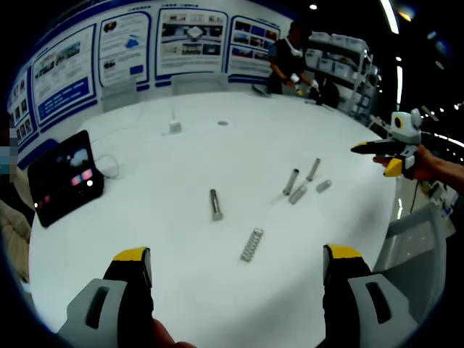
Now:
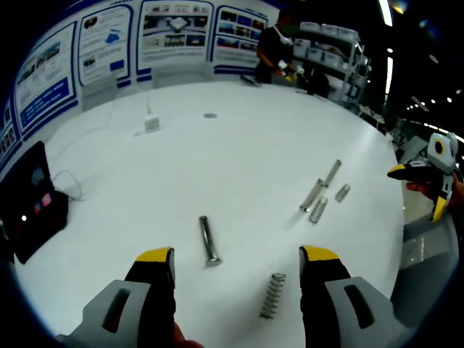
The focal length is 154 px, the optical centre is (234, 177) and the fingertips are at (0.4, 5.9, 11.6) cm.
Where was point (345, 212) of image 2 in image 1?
[323, 200]
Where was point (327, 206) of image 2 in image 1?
[306, 193]
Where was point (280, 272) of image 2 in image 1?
[258, 228]
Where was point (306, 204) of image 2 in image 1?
[287, 189]
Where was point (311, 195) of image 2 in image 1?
[290, 182]
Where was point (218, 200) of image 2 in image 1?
[225, 183]
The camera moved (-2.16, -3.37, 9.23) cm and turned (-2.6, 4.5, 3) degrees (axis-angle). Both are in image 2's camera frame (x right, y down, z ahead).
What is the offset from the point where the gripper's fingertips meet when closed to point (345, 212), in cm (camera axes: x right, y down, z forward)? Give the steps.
In image 1: (323, 200)
Lens distortion: too large to triangulate
Depth ~ 21.3 cm
Right of the camera ~ 19.4 cm
Down from the camera ~ 6.0 cm
Offset = (right, down, depth) - fingertips = (19.4, 6.0, 21.3) - (0.4, 5.9, 11.6) = (19.0, 0.1, 9.7) cm
Is that point where the fingertips would close? no
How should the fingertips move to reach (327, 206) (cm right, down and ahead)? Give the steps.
In image 1: (306, 193)
Lens distortion: too large to triangulate
Depth ~ 22.1 cm
Right of the camera ~ 15.5 cm
Down from the camera ~ 4.8 cm
Offset = (right, down, depth) - fingertips = (15.5, 4.8, 22.1) - (0.4, 5.9, 11.6) = (15.1, -1.1, 10.5) cm
Is that point where the fingertips would close? no
